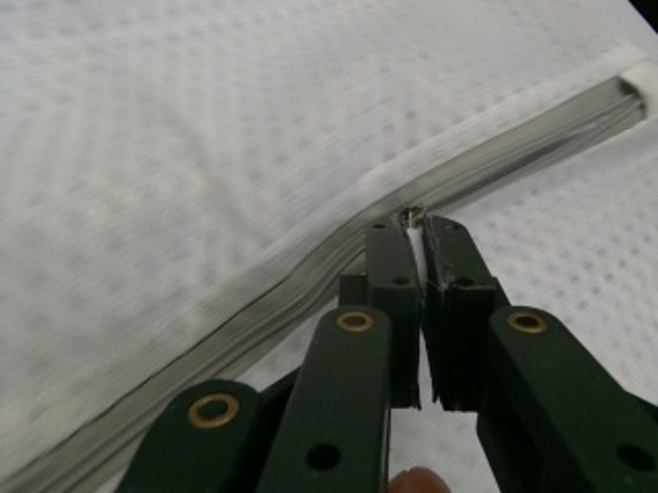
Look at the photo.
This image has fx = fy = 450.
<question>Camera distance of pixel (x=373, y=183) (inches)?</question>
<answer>5.5in</answer>
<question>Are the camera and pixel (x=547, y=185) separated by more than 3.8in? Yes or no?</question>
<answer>yes</answer>
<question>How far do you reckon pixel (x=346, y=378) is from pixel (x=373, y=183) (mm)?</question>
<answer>87mm</answer>
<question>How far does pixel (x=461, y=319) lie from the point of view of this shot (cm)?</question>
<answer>7.9cm</answer>
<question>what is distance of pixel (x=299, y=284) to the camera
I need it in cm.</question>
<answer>11.9cm</answer>
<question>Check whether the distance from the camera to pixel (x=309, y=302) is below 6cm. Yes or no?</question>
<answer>no</answer>
